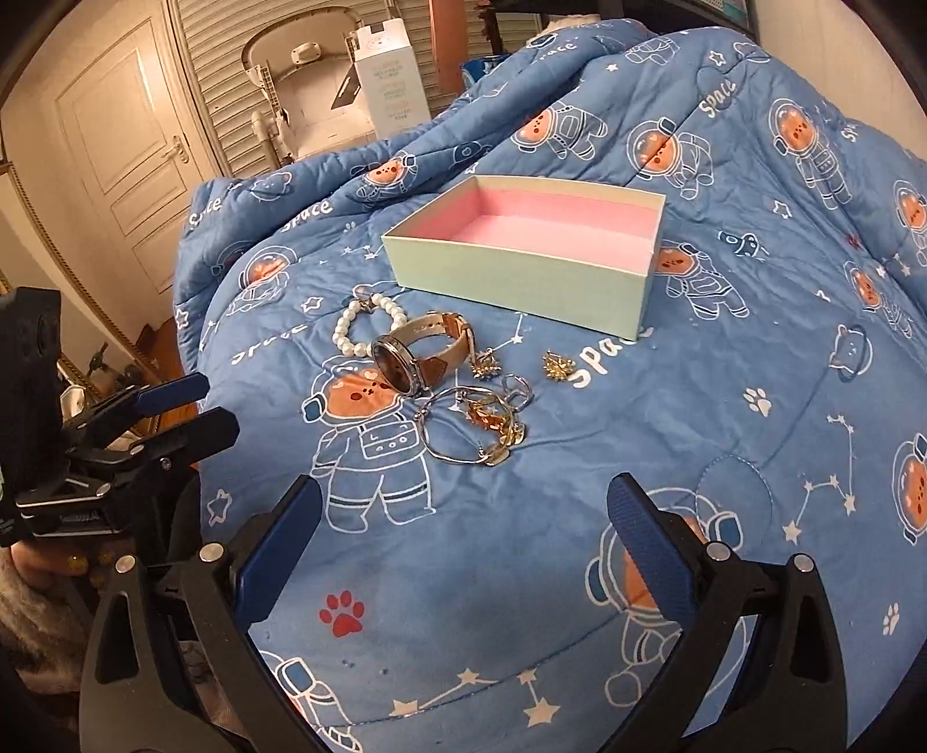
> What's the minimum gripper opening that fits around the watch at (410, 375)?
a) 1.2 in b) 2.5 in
b)
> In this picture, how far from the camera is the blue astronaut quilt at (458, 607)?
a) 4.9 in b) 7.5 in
a)
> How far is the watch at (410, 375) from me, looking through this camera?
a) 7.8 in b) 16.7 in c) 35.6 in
a)
